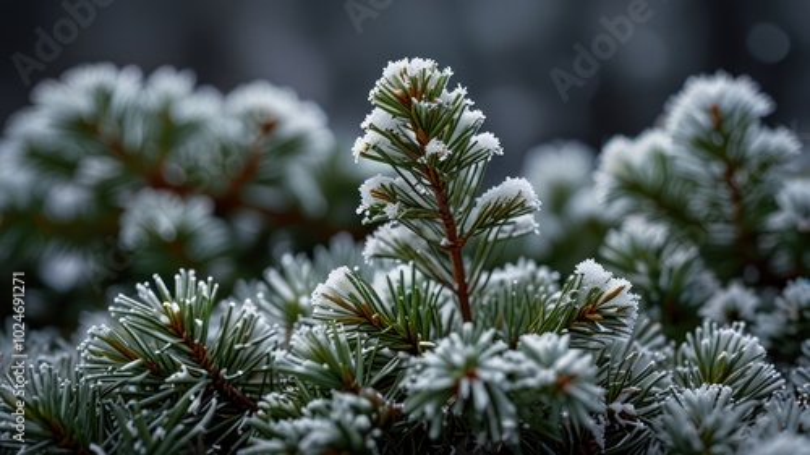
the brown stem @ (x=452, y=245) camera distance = 43.6 centimeters
